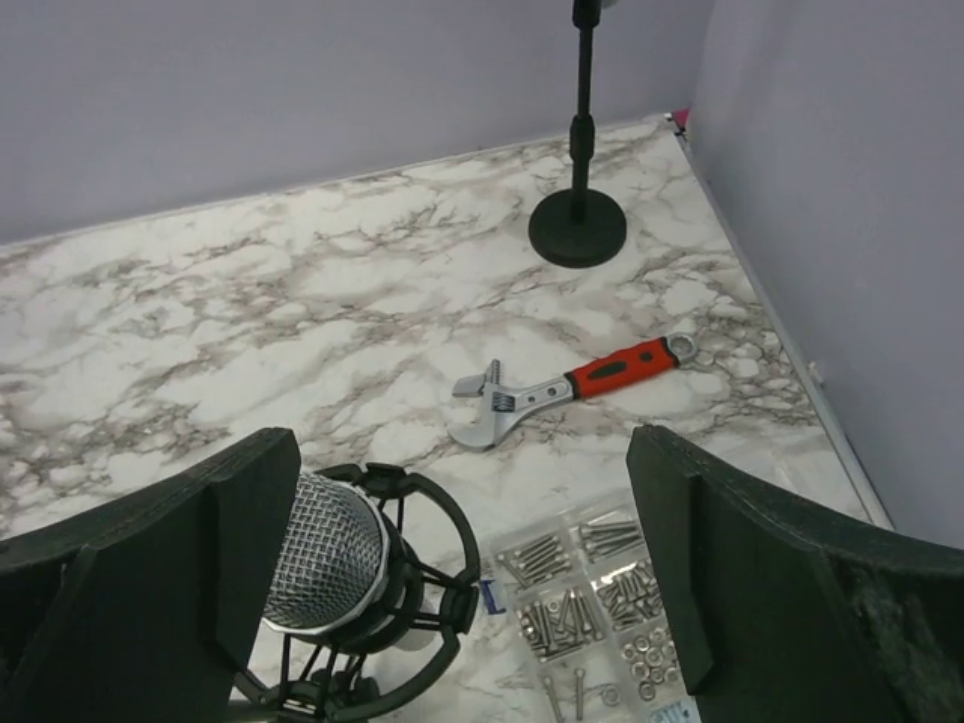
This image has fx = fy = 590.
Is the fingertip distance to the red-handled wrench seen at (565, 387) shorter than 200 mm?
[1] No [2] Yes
[1] No
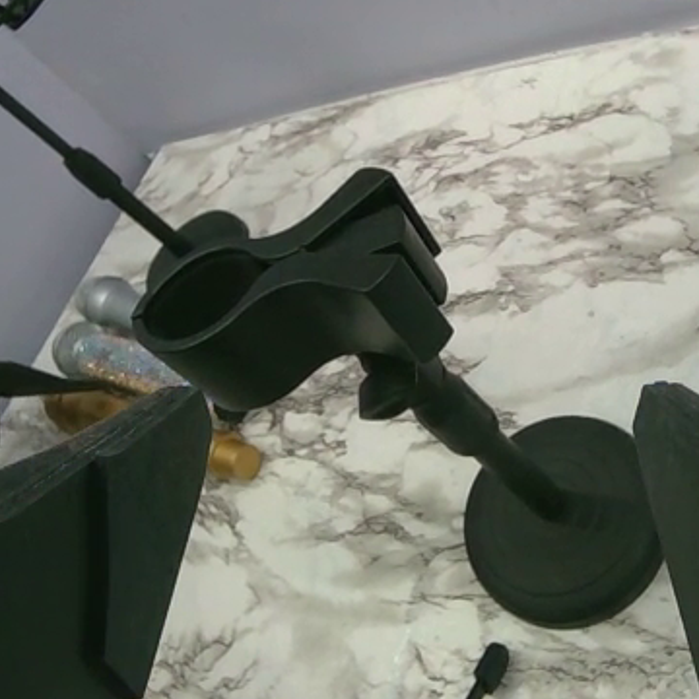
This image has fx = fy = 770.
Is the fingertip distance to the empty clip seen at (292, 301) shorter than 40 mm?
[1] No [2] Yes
[1] No
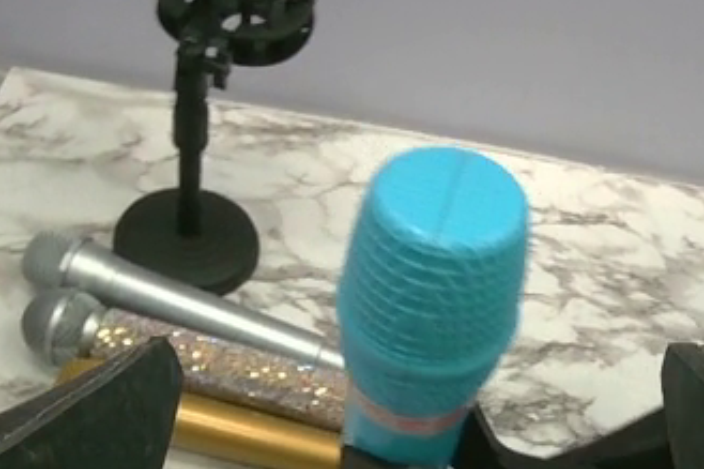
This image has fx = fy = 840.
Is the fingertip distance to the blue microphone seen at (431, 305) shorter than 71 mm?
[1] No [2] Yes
[2] Yes
